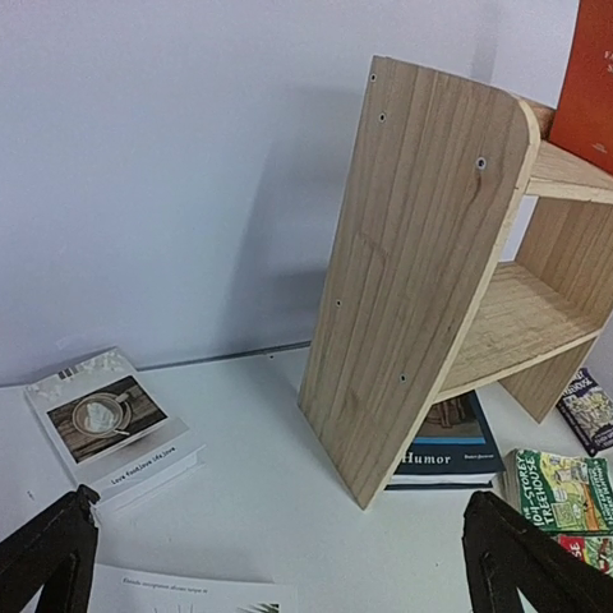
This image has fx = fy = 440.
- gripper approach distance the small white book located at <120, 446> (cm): 29.5
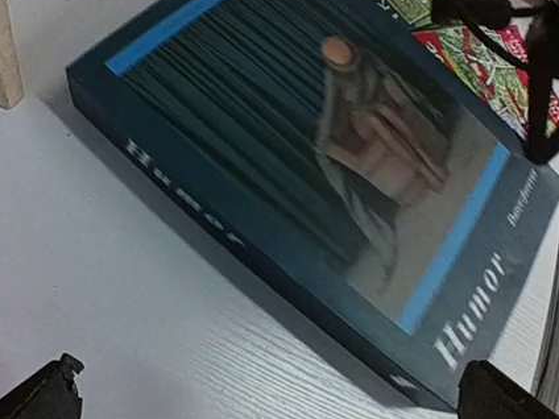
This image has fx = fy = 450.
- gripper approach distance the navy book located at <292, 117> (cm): 16.7
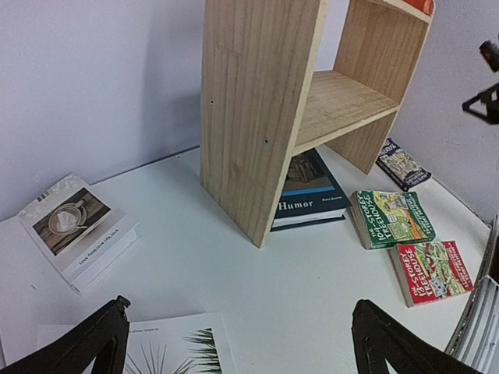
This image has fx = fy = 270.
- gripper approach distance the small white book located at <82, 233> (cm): 25.3
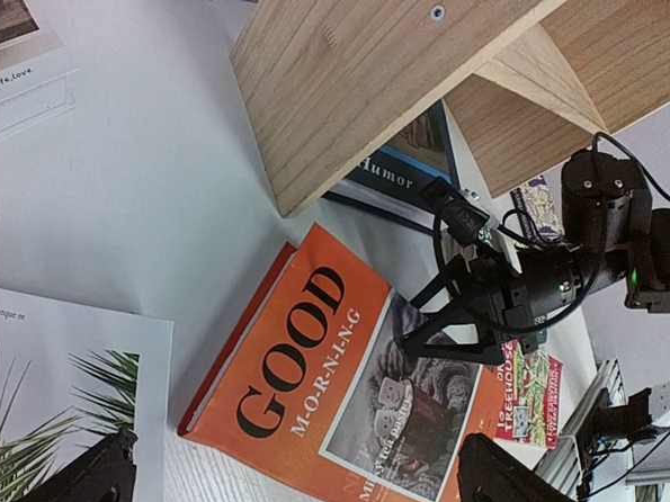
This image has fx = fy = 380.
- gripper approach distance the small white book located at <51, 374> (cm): 6.8
